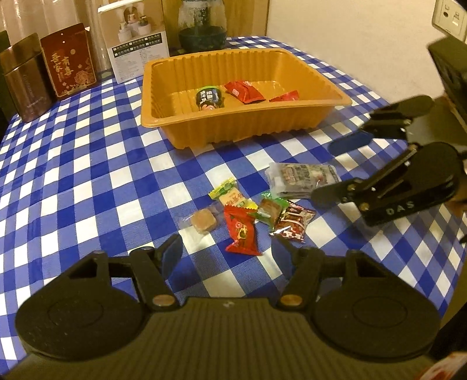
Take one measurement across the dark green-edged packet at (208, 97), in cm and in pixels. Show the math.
Real size: about 4.3 cm
Edges: (195, 98), (223, 96)
Apparent size = sqrt((223 - 195)^2 + (98 - 96)^2) = 28 px
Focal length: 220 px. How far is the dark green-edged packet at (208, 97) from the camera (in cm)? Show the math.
Depth = focal length * real size / apparent size = 220 * 4.3 / 28 = 33.8 cm
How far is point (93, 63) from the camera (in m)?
0.368
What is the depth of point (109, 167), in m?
0.253
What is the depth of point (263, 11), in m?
0.559
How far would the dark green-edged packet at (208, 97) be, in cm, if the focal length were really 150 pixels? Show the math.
Depth = focal length * real size / apparent size = 150 * 4.3 / 28 = 23.0 cm
